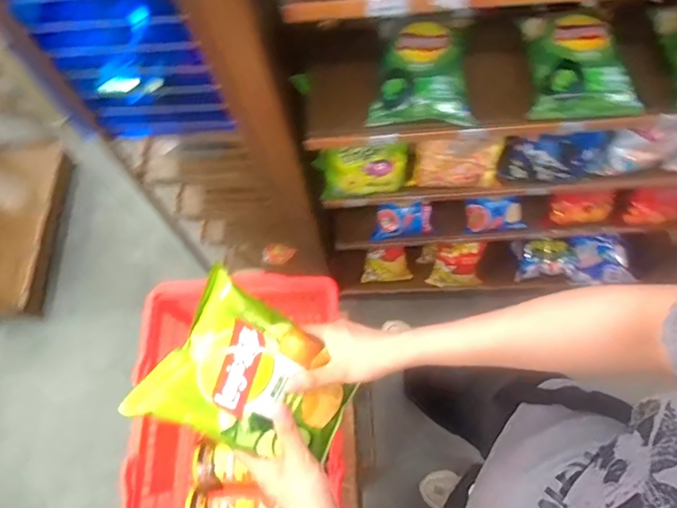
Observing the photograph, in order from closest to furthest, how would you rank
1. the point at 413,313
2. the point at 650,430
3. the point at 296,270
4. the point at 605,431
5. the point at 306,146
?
the point at 650,430 < the point at 605,431 < the point at 306,146 < the point at 296,270 < the point at 413,313

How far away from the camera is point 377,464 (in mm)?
1476

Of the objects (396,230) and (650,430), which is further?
(396,230)

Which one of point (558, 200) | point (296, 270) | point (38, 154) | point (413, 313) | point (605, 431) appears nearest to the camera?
point (605, 431)

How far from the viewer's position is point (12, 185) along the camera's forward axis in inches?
82.18

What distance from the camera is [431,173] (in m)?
0.974

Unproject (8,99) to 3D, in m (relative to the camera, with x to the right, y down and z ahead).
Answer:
(-1.284, -0.603, 1.909)

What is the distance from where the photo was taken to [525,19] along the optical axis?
849 mm

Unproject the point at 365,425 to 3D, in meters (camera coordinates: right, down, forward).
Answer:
(0.085, 0.528, 1.466)

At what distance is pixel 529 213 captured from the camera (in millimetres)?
1303

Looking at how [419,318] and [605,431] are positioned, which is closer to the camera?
[605,431]

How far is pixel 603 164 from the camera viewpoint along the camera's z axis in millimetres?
1023

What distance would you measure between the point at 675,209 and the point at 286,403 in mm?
1237

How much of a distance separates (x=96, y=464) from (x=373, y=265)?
3.557ft

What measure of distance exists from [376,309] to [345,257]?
13.97 inches

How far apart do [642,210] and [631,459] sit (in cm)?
109.3

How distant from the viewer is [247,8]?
0.512 meters

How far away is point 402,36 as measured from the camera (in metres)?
0.823

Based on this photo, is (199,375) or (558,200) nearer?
(199,375)

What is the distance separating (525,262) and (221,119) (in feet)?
3.513

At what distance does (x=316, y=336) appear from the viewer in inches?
21.20

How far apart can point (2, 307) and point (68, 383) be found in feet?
1.270

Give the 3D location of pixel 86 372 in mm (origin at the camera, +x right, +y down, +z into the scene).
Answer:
(-822, 388, 1592)
